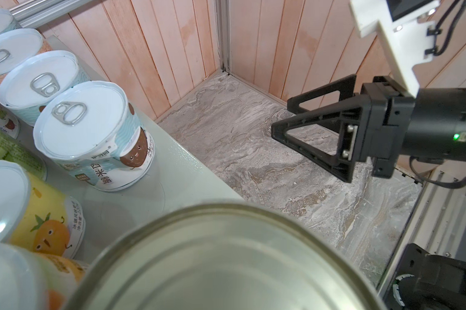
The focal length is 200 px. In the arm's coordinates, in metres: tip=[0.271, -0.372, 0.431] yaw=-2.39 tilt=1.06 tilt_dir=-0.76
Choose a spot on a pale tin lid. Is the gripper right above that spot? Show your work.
Pale tin lid: at (253, 272)
Spot straight below the gripper: (234, 296)
Gap right in the picture ≈ 0.018 m
Gap up in the picture ≈ 0.000 m
Picture right, in the arm's axes = (cos(yaw), sin(yaw)) = (cos(-2.39), sin(-2.39)) = (-0.731, -0.683)
Picture up, in the arm's axes = (-sin(yaw), cos(yaw)) = (0.683, -0.731)
Move = gap right × picture right + gap up × picture up = 0.018 × (-0.731, -0.683) + 0.000 × (0.683, -0.731) = (-0.013, -0.012) m
Target = tip + move = (0.271, -0.372) + (-0.013, -0.012) = (0.258, -0.384) m
Length of the move = √((-0.013)² + (-0.012)²) = 0.018 m
Lined up (within 0.02 m)? 0.018 < 0.02, so yes
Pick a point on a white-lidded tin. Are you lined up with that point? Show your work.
White-lidded tin: at (50, 72)
Spot straight below the gripper: (234, 296)
Gap right in the picture ≈ -0.159 m
Gap up in the picture ≈ 0.165 m
Picture right, in the arm's axes = (cos(yaw), sin(yaw)) = (cos(-2.39), sin(-2.39)) = (-0.731, -0.683)
Picture up, in the arm's axes = (-sin(yaw), cos(yaw)) = (0.683, -0.731)
Move = gap right × picture right + gap up × picture up = -0.159 × (-0.731, -0.683) + 0.165 × (0.683, -0.731) = (0.229, -0.012) m
Target = tip + move = (0.271, -0.372) + (0.229, -0.012) = (0.500, -0.384) m
Length of the move = √(0.229² + (-0.012)²) = 0.229 m
Lined up (within 0.02 m)? 0.229 ≥ 0.02, so no
